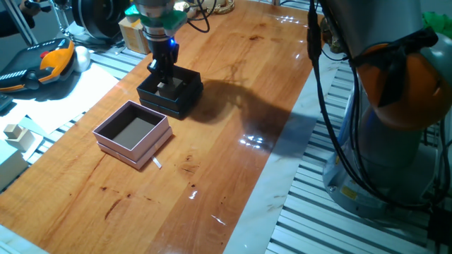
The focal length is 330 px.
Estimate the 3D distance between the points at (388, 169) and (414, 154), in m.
0.057
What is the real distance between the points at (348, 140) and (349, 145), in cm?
1.1
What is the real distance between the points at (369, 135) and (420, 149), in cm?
9.9
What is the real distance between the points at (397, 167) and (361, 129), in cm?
10.3
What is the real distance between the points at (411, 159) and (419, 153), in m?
0.022
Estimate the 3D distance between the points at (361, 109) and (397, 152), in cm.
11.5
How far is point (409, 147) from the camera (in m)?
0.646
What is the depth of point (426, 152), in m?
0.660
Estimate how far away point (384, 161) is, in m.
0.655
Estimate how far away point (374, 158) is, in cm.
66.2
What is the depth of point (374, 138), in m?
0.666
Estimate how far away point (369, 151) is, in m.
0.667
